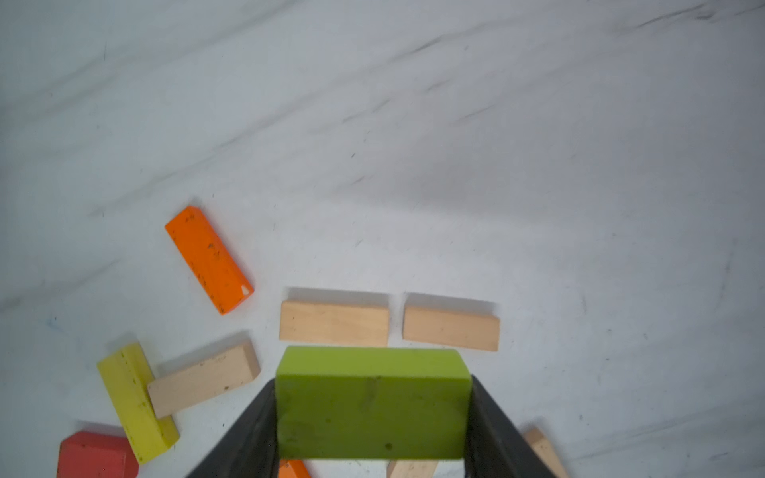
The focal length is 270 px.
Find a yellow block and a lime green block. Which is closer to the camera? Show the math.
Yellow block: at (126, 372), depth ≈ 22.4 cm
Lime green block: at (367, 404), depth ≈ 8.0 cm
Comparison: 8.0 < 22.4
Closer: lime green block
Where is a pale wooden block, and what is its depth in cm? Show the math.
Location: (227, 371)
Endpoints: (151, 402), (256, 358)
Span in the image = √((256 - 151)² + (402 - 358)²) = 114 px
True span ≈ 9.2 cm
Depth = focal length × true span / span in the image = 270 × 9.2 / 114 = 21.8 cm
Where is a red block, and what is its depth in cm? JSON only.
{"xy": [94, 455], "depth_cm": 22.3}
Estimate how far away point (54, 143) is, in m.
0.252
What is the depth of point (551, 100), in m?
0.227
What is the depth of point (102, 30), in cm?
25.5
